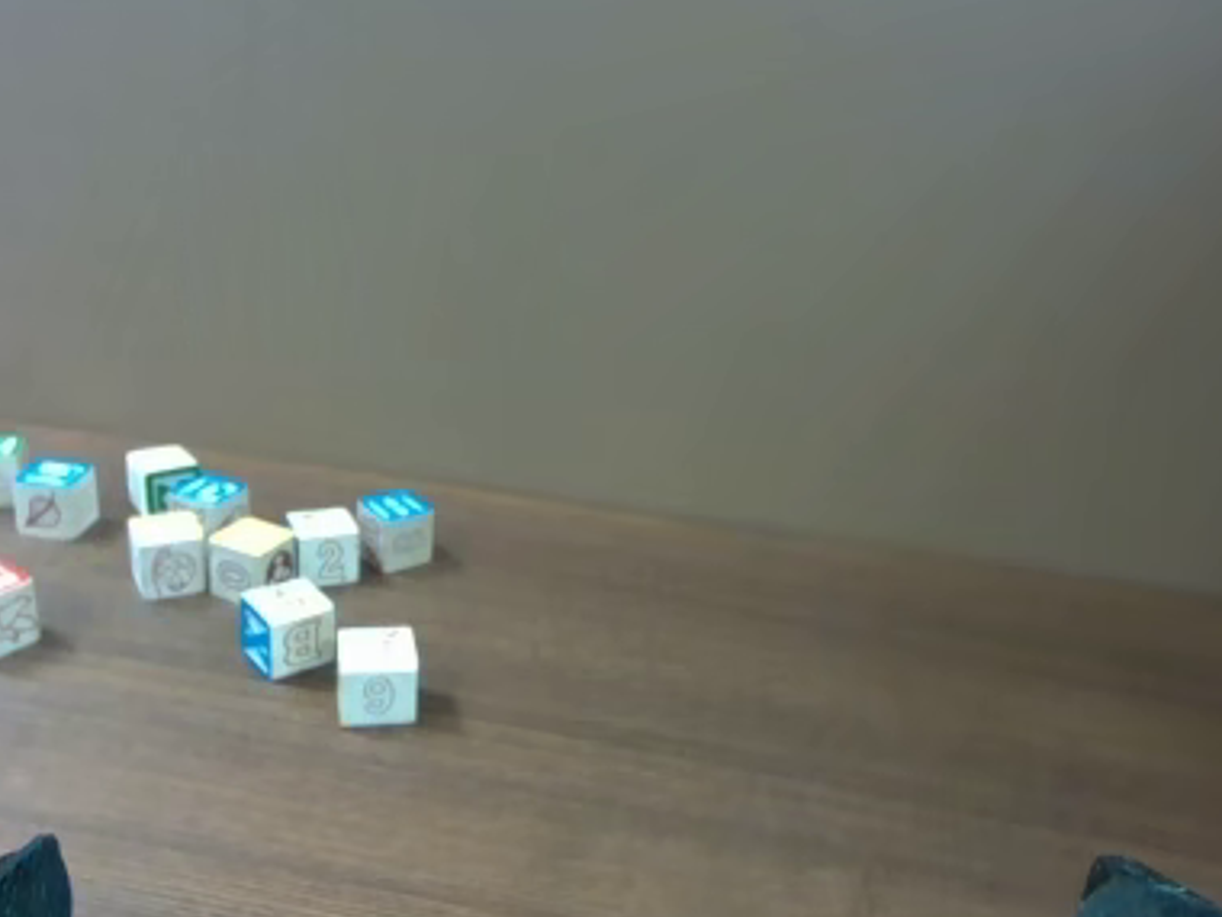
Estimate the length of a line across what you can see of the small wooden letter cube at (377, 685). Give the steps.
Actual size ≈ 3.8 cm
Endpoints: (377, 629), (377, 725)
Apparent size = 725 - 629 = 96 px
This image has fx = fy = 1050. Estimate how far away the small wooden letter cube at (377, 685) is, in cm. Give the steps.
Depth = focal length · actual size / apparent size = 1050 · 3.8 / 96 = 41.6 cm
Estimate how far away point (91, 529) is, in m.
0.545
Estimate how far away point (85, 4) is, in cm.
56.2
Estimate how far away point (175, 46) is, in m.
0.565
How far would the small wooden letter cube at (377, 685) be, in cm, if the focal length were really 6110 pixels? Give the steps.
Depth = focal length · actual size / apparent size = 6110 · 3.8 / 96 = 241.9 cm
